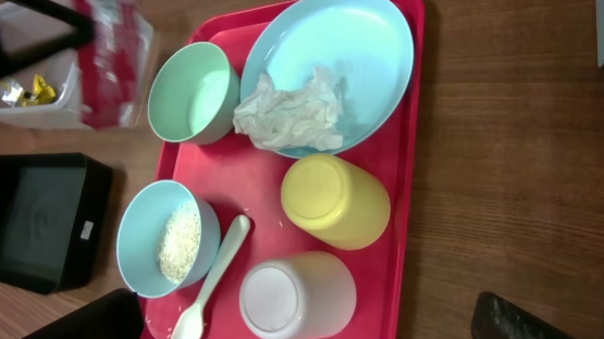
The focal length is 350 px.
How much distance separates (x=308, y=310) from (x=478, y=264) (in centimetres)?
13.9

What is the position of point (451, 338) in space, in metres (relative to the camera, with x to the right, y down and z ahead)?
(0.115, 0.131, 0.267)

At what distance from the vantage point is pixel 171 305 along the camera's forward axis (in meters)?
0.39

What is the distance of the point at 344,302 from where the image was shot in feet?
0.93

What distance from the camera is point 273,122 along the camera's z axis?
12.92 inches

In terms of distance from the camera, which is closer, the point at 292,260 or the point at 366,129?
the point at 292,260

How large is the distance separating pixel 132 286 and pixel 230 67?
0.25 metres

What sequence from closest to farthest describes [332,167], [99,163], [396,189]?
[332,167]
[396,189]
[99,163]

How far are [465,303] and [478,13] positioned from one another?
0.843ft

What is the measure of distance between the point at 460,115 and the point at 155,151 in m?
0.36

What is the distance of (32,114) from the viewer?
0.48 metres

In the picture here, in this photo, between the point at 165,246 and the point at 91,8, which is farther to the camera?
the point at 165,246

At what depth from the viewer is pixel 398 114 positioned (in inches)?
12.95

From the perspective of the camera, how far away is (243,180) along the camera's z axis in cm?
38.6

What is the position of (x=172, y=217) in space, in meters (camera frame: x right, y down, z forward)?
(-0.149, 0.056, 0.405)

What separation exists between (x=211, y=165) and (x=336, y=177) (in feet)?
0.69

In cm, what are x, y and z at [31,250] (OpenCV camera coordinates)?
(-40.3, 12.1, 51.9)

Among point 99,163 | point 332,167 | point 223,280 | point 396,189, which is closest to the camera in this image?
point 332,167

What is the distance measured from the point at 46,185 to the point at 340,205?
519mm

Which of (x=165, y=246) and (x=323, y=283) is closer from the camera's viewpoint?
(x=323, y=283)

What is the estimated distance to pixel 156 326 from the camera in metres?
0.39

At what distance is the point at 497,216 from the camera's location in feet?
0.90

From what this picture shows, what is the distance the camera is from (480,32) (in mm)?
320
